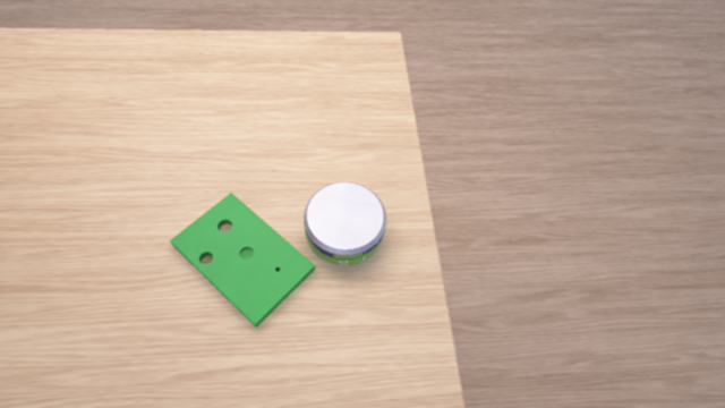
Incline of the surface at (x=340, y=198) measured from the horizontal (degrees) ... 0°
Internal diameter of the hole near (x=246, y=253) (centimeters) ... 1.4cm
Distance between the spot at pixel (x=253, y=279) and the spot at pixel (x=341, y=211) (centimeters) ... 11.0cm
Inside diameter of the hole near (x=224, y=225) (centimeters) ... 1.5cm
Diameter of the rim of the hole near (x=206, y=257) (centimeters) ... 1.4cm
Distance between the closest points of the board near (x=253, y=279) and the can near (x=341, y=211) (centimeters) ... 1.1cm
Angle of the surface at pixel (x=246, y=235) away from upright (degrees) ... 90°
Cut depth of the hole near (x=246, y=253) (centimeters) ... 0.5cm
